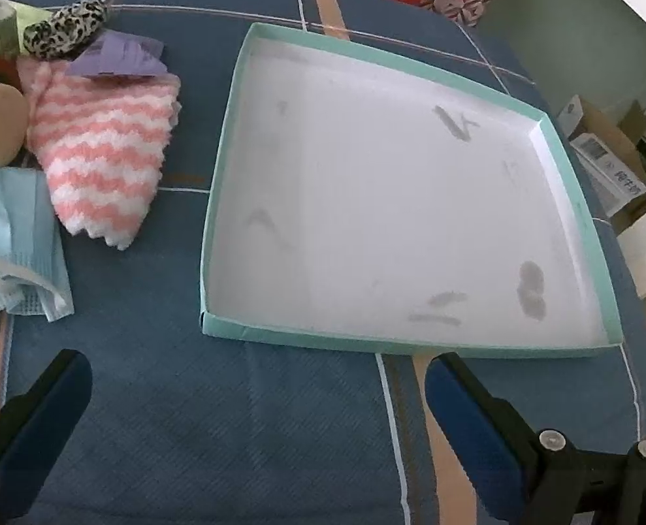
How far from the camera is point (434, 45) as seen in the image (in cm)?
40.1

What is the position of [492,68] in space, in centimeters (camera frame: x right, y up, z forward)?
(21.8, 22.8, 42.0)

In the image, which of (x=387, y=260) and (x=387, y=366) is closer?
(x=387, y=366)

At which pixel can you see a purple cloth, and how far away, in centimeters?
(120, 56), 19.3 centimeters

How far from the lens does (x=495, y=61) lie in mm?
439

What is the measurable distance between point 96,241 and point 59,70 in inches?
5.14

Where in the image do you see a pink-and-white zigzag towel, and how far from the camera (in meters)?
(100, 160), 0.173 meters

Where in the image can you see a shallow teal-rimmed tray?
(221, 193)

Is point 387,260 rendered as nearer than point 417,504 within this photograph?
No

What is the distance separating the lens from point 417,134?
0.970 feet

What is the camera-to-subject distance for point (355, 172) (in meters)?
0.26

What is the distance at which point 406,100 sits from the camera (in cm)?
31.4

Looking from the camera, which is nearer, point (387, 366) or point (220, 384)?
point (220, 384)

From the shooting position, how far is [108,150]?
176mm

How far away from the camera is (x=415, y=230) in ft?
0.82

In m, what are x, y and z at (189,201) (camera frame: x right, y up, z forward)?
(-0.074, 0.034, 0.213)

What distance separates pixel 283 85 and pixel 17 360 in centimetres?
25.0

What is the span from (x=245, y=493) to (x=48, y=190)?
180 mm

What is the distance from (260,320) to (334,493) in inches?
3.67

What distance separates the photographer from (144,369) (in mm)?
166
